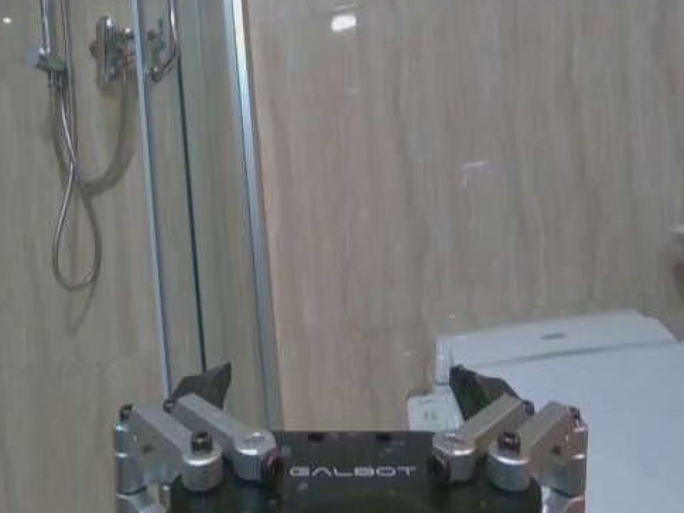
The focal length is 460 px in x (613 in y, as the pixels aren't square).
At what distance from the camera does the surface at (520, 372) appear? Depth: 74.5 cm.
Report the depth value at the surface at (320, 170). It's 114.7 cm away.
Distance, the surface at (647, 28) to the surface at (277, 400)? About 108.2 cm, straight-line.
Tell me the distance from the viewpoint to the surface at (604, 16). I'd say 107.3 cm.
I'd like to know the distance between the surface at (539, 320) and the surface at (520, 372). ~37.4 cm
